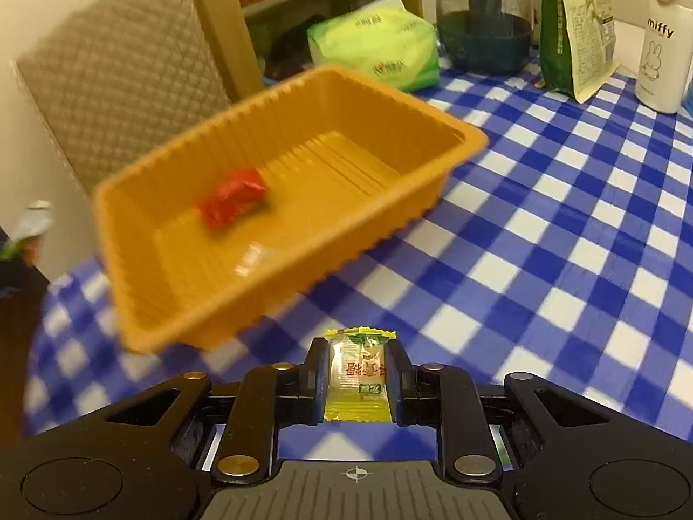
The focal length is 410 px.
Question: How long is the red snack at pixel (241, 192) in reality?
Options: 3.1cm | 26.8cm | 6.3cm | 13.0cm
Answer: 6.3cm

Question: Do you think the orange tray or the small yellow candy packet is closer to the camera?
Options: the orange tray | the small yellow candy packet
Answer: the small yellow candy packet

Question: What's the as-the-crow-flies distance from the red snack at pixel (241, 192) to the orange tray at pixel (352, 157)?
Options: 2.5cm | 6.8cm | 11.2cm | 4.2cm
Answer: 11.2cm

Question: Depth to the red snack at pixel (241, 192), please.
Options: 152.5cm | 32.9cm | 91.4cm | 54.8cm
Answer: 32.9cm

